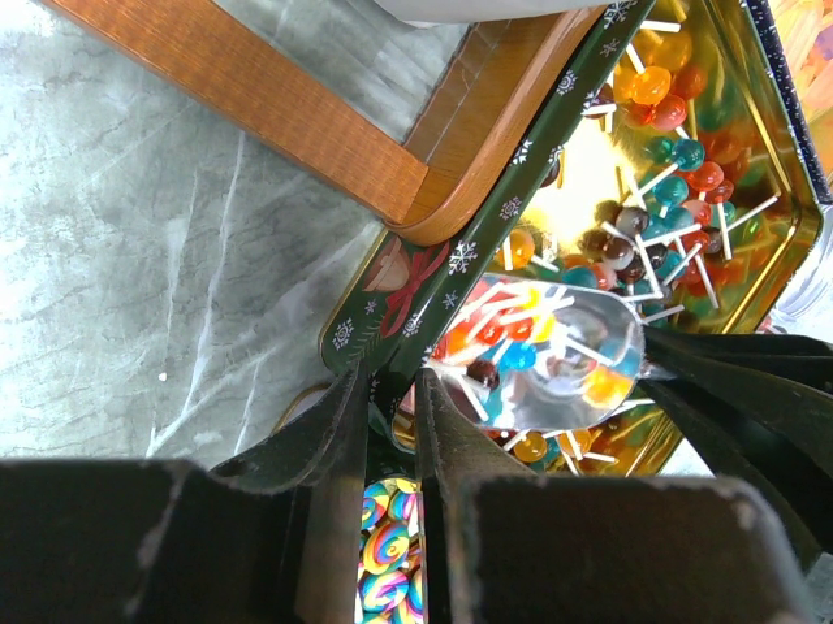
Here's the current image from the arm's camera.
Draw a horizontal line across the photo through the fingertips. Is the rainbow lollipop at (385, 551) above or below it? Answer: below
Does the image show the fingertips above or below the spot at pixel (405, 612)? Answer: above
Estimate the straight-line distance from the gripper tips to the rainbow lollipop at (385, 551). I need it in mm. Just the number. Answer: 113
